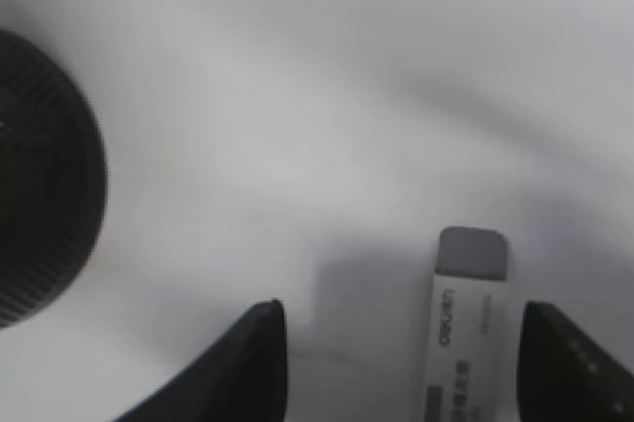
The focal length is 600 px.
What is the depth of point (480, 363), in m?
0.13
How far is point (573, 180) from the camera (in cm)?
13.7
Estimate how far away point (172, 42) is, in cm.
14.2
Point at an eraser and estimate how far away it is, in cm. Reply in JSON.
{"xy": [467, 366], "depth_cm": 13.0}
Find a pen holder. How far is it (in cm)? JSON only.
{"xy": [37, 176], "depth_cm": 12.4}
